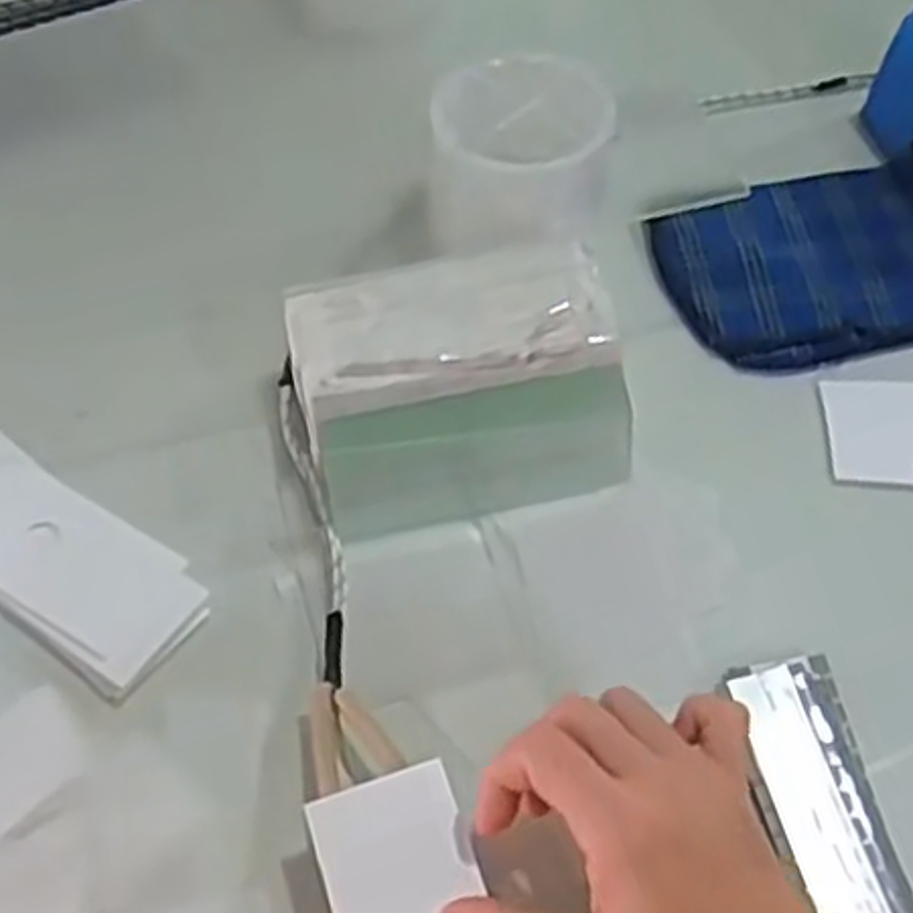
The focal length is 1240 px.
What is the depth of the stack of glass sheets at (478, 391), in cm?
56.7
